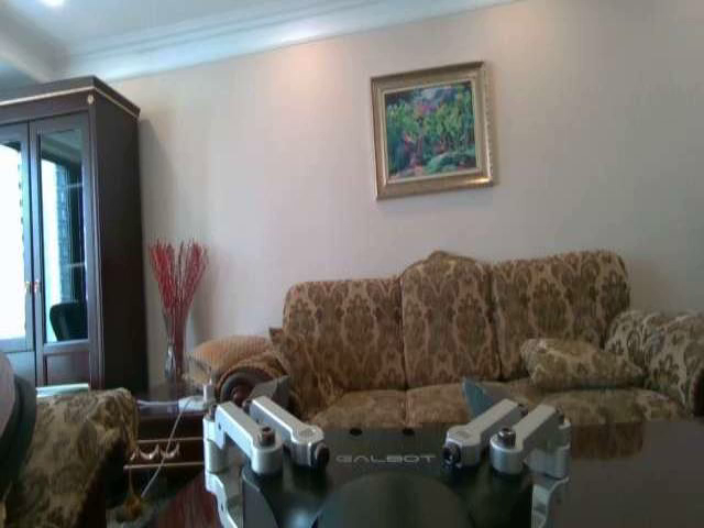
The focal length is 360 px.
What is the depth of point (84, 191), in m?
2.283
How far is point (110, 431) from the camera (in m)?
1.153
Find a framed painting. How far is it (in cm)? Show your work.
Position in the image: (431, 112)
Opposite edges: (374, 134), (490, 125)
Apparent size = sqrt((490 - 374)^2 + (134 - 125)^2) = 116 px
Actual size: about 78.8 cm
Distance from the camera = focal length * actual size / apparent size = 360 * 78.8 / 116 = 244.6 cm
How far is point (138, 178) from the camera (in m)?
2.663
